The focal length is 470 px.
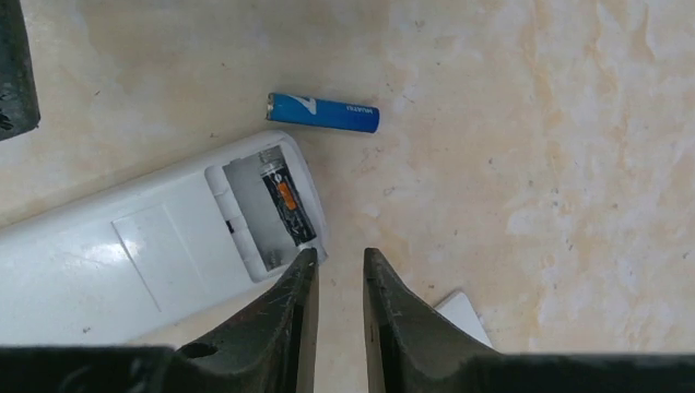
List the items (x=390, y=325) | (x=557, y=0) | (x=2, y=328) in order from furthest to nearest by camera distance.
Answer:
(x=557, y=0) > (x=2, y=328) > (x=390, y=325)

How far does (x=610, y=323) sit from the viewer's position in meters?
0.27

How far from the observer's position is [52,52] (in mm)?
155

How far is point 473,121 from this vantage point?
0.20 m

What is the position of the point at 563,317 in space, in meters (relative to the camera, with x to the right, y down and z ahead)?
(0.118, 0.066, 0.255)

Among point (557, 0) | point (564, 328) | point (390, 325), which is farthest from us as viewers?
point (564, 328)

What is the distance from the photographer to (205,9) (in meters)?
0.16

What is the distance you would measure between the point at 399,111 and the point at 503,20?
58mm

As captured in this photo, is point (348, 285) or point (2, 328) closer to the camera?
point (2, 328)

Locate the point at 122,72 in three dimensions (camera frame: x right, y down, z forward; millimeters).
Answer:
(-77, -43, 162)

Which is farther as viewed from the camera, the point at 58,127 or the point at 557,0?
the point at 557,0

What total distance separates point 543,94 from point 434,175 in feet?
0.20

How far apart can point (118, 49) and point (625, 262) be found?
26.4 cm

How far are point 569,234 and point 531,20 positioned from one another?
0.11 meters

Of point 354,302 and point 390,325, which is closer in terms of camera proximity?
point 390,325

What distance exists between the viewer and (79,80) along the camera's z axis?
0.523 ft

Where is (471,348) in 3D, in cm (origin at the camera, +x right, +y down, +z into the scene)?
(2.0, 2.4, 7.5)

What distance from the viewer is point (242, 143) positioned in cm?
17.2

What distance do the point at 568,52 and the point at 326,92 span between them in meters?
0.11

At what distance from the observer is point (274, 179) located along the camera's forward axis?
0.569ft

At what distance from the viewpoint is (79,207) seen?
157mm

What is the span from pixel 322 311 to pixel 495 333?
0.10 m

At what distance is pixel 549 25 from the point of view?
201 millimetres
